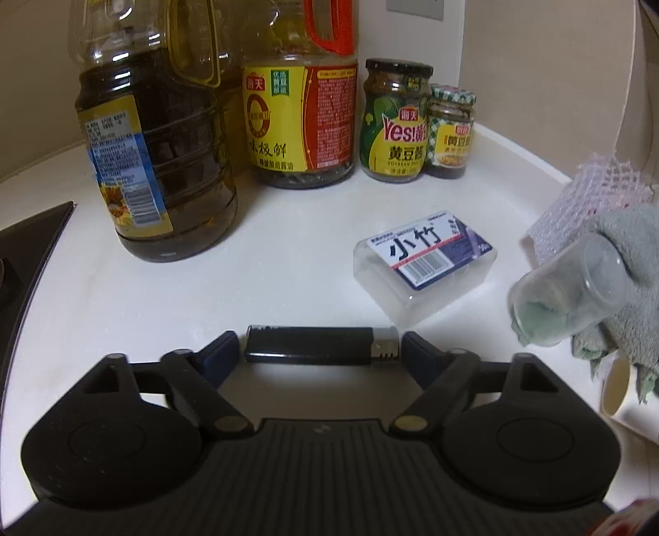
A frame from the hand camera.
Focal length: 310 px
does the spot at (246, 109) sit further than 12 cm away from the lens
yep
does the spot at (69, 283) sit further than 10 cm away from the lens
yep
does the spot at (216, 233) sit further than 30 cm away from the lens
nope
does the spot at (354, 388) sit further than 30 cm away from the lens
nope
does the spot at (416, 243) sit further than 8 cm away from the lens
yep
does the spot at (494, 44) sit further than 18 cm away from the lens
yep
